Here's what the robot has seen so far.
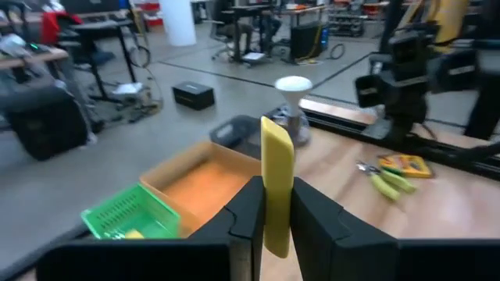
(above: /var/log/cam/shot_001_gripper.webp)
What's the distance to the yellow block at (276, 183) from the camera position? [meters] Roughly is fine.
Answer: 0.1
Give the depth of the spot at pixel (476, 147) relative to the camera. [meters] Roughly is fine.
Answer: 0.6
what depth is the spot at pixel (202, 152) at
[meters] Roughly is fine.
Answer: 0.6
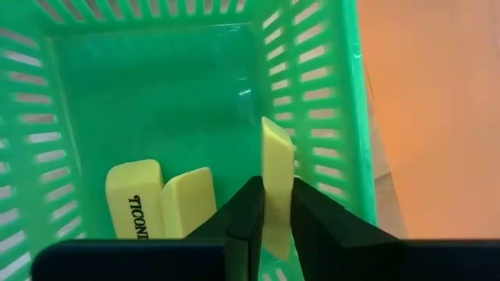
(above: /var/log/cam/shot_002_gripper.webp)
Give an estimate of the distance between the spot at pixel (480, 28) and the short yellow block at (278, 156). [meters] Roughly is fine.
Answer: 0.2
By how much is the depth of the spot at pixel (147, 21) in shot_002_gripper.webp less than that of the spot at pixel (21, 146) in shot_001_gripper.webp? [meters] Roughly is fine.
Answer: 2.1
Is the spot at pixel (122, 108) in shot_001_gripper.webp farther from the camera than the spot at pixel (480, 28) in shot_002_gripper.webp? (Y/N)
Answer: Y
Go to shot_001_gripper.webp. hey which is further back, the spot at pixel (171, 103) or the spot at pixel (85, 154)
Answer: spot at pixel (171, 103)
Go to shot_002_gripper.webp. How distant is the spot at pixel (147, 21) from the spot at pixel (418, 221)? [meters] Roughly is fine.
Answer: 0.2
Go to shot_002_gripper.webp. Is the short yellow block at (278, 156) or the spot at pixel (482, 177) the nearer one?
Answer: short yellow block at (278, 156)
